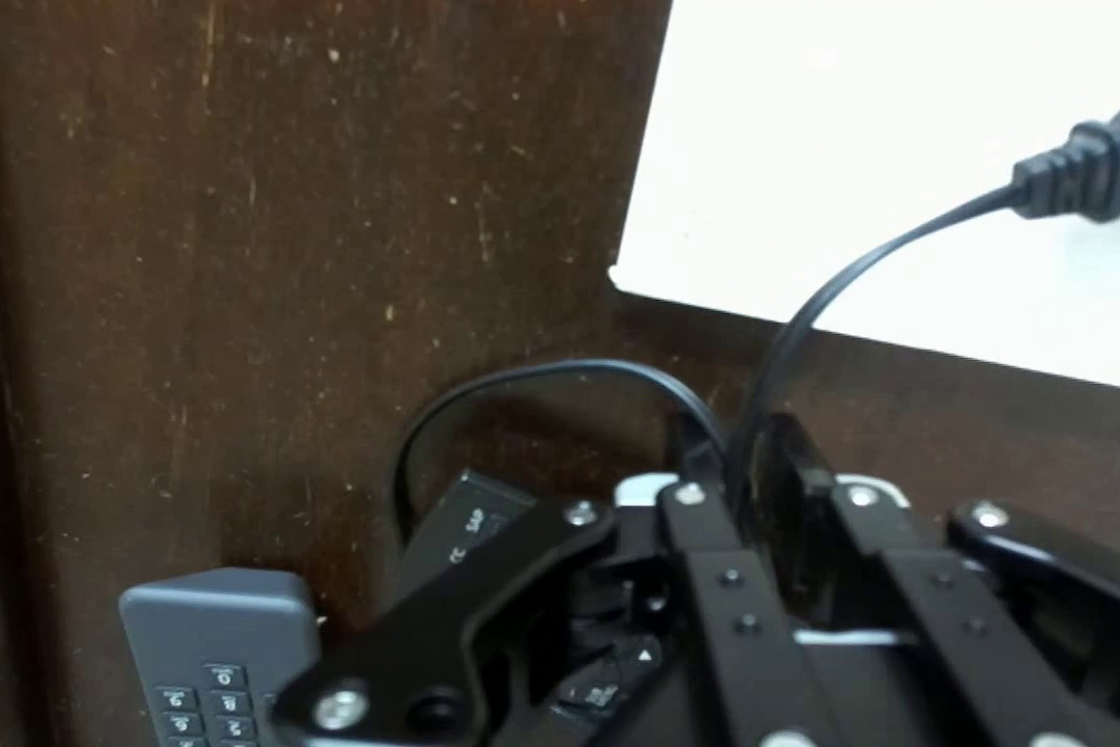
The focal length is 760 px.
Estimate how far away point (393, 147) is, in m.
0.162
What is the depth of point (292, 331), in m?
0.180
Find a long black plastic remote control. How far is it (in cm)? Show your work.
Position in the image: (217, 624)
Opposite edges: (140, 679), (319, 643)
Span in the image = sqrt((319 - 140)**2 + (679 - 643)**2) = 183 px
Physical span ~ 4.8 cm
Distance from the camera = focal length * physical span / span in the image = 760 * 4.8 / 183 = 19.9 cm
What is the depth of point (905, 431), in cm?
18.8
